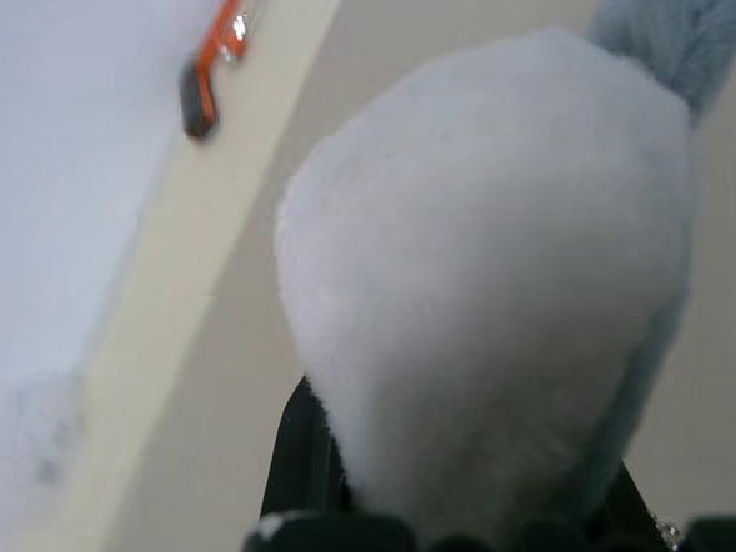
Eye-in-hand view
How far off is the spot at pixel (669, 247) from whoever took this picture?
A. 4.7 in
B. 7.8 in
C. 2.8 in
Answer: C.
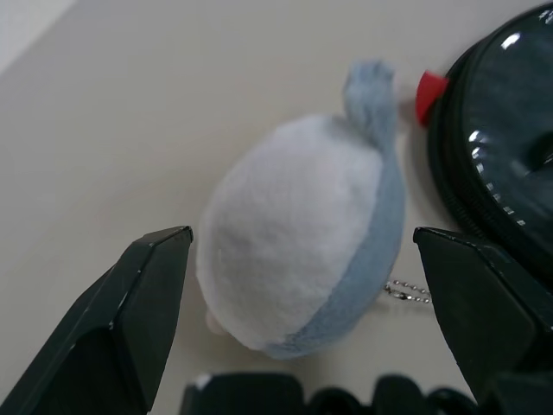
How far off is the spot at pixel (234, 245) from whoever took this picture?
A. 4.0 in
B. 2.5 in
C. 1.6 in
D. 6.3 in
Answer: A.
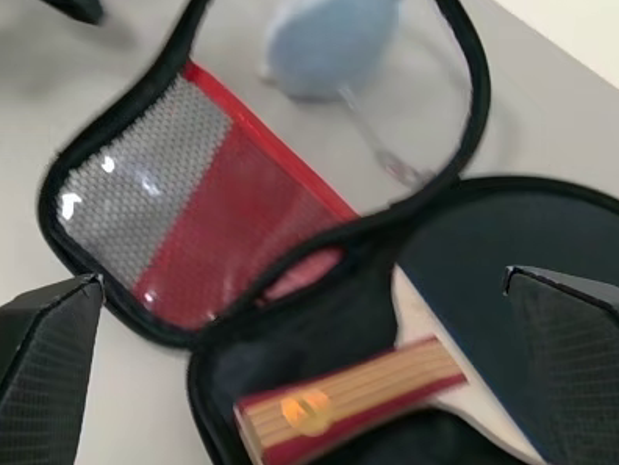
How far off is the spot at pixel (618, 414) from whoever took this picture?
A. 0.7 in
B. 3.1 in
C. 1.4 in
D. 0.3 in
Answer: B.
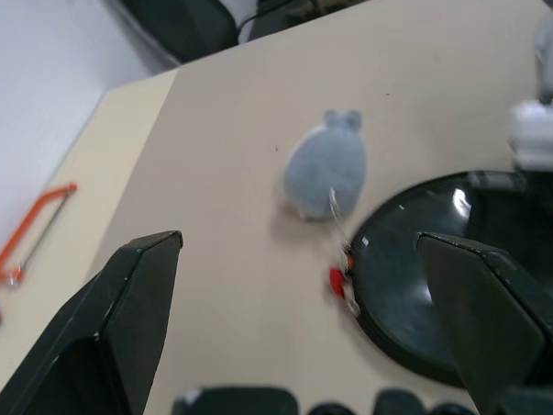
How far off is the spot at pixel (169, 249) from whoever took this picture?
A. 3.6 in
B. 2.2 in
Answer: A.
